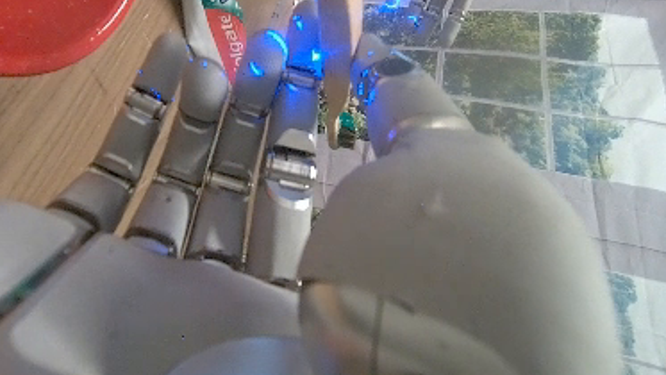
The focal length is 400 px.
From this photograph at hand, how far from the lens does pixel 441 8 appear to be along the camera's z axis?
1.329ft

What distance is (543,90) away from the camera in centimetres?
83.1

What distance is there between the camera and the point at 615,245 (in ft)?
2.271

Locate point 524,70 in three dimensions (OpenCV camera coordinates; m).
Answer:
(0.376, -0.221, 0.856)

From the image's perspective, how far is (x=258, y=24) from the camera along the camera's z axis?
0.509m

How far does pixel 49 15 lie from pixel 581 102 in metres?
0.882

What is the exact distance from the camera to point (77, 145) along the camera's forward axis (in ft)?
0.794

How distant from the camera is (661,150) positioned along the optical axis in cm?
76.8

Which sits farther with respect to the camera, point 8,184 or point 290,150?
point 8,184

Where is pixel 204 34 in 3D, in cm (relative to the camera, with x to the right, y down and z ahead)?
(-11.8, -12.8, 34.3)

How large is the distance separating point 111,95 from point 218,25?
123 millimetres

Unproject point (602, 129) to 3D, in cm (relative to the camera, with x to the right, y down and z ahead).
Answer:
(47.5, -10.0, 78.9)

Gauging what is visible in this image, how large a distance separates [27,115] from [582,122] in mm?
862

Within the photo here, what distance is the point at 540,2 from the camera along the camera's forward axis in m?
0.946

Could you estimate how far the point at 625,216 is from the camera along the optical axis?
71.4cm

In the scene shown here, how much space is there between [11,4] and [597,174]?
833mm

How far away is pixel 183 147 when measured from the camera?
0.116 metres

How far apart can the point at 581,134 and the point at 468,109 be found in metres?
0.190

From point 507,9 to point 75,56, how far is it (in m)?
0.975
